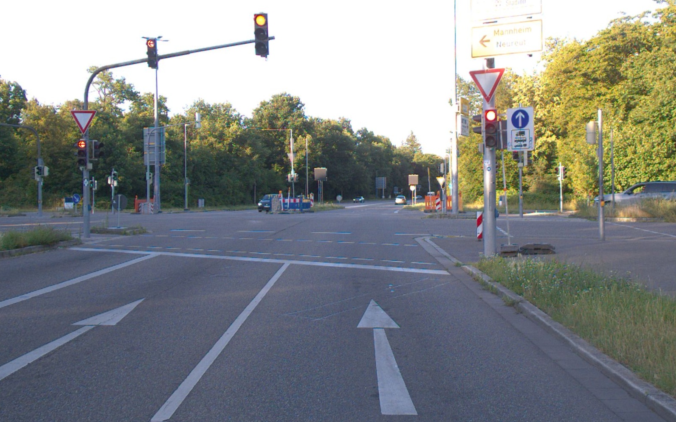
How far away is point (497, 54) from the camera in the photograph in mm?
14668

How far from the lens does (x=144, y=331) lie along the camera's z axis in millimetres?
7515

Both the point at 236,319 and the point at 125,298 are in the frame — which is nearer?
the point at 236,319

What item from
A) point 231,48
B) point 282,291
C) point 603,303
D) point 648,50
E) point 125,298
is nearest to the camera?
point 603,303

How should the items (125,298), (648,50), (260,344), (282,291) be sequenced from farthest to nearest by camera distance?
(648,50) > (282,291) > (125,298) > (260,344)

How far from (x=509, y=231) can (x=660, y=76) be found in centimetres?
3440

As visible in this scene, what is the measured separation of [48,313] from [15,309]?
2.05 ft

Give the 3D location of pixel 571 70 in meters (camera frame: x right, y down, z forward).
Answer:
(21.03, -12.10, 60.82)

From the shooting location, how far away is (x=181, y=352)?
655 centimetres

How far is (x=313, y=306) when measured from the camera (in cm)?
914

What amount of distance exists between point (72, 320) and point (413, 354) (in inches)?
162

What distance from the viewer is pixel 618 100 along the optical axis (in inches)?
2252

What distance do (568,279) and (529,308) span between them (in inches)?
51.5

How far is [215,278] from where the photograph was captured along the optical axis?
11.9 meters

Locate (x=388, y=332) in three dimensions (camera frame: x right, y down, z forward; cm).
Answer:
(55, 126, 745)

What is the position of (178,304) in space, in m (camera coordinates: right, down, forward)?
(-2.12, 1.19, 9.24)

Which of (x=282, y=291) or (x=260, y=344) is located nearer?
(x=260, y=344)

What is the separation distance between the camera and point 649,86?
51489 millimetres

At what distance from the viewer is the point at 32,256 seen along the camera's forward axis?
16162mm

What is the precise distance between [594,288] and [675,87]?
45489 mm

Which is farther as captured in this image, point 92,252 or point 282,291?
point 92,252

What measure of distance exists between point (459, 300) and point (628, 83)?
52.8 metres

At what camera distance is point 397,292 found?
10347 millimetres
